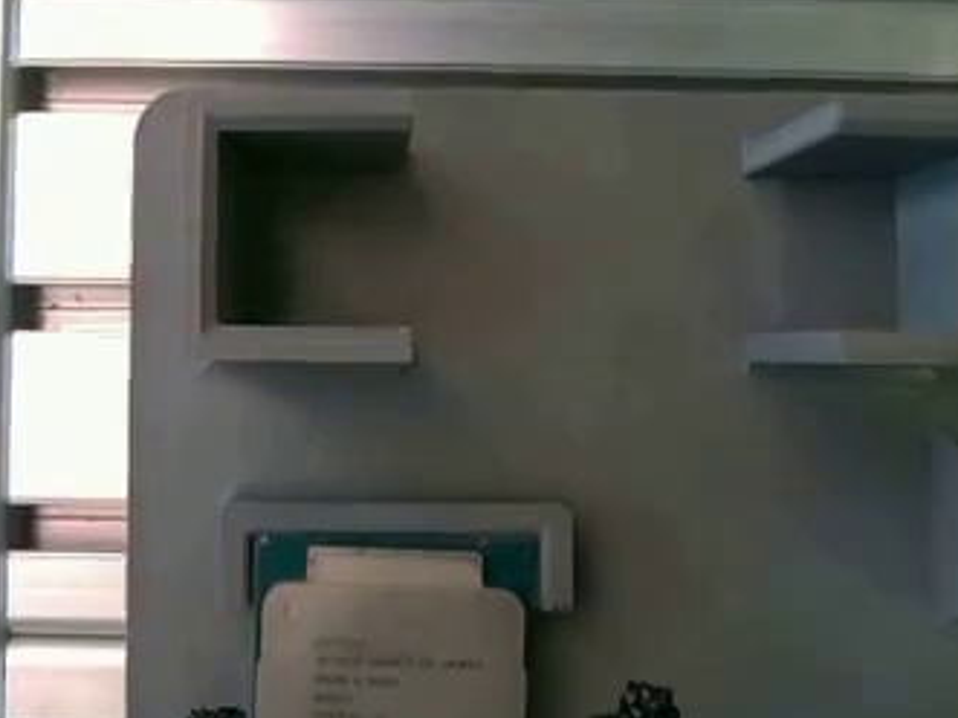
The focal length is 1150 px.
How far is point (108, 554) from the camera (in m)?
0.207
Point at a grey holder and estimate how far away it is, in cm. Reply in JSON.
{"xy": [916, 221], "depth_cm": 19.5}
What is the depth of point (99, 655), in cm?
20.6
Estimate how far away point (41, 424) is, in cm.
20.8
